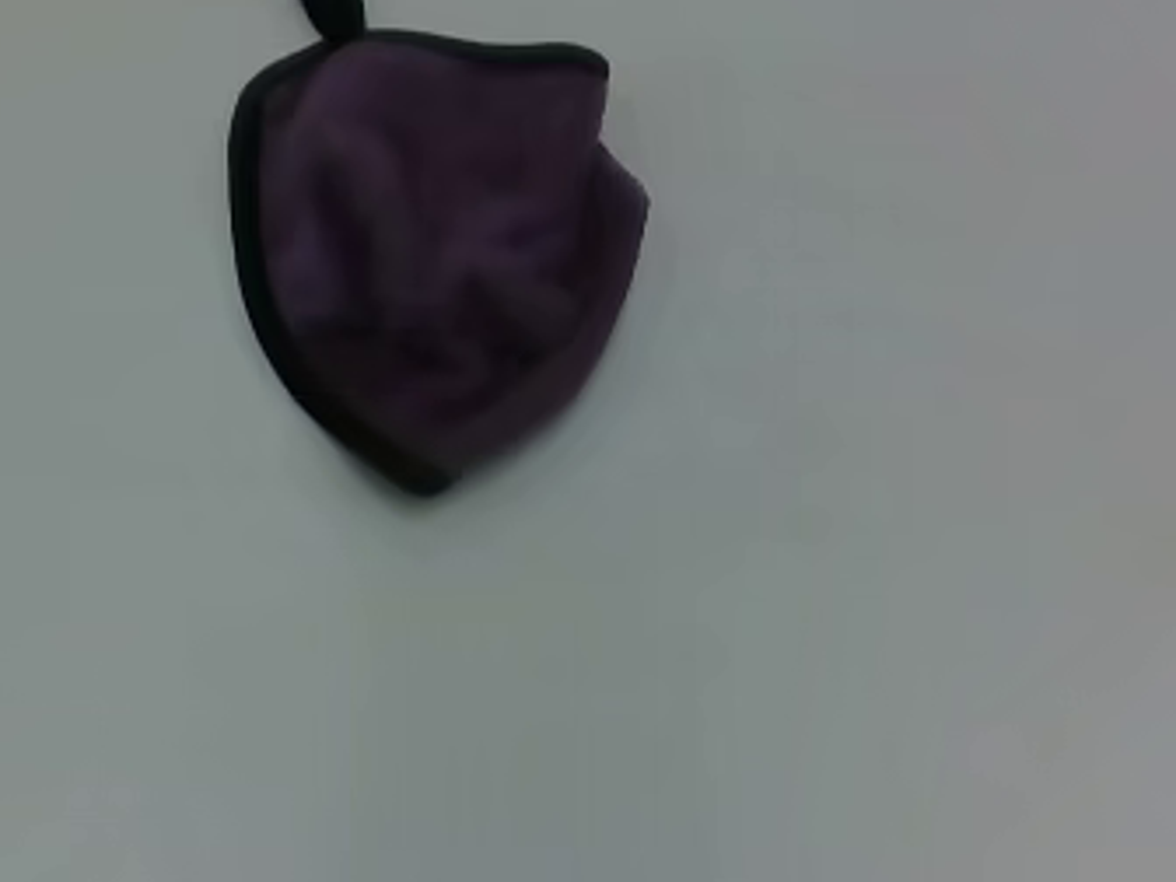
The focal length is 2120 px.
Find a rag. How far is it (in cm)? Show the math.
Position in the image: (435, 257)
Edge pixels: (227, 163), (617, 319)
Apparent size = √((617 − 227)² + (319 − 163)²) = 420 px
Real size ≈ 12.3 cm
Depth = focal length × real size / apparent size = 2120 × 12.3 / 420 = 62.1 cm
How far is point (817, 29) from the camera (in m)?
0.67
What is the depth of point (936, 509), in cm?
57.2
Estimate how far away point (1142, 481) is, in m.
0.58
